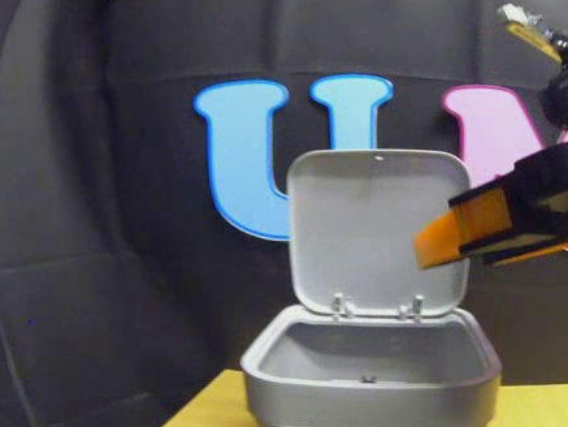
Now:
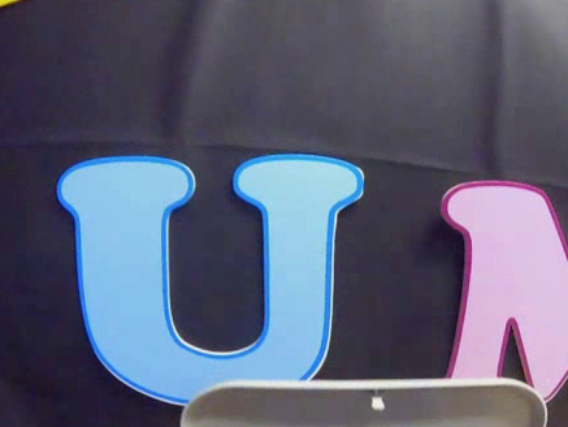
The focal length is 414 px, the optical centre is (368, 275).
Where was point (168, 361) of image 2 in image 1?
[268, 208]
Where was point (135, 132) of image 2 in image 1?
[246, 66]
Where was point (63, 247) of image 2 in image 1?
[198, 141]
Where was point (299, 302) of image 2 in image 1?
hidden
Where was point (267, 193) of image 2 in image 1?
[331, 97]
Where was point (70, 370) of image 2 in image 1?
[192, 232]
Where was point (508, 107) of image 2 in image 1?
[487, 39]
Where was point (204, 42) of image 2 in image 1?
[283, 10]
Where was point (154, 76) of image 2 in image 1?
[253, 33]
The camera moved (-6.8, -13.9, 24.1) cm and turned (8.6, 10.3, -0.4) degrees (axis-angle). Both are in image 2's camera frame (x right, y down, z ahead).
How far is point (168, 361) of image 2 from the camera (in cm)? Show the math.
Match in image 1: (268, 208)
Lens distortion: too large to triangulate
Depth by eye ≈ 41.5 cm
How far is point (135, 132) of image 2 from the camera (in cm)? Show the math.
Match in image 1: (246, 66)
Lens distortion: too large to triangulate
Depth by eye ≈ 36.7 cm
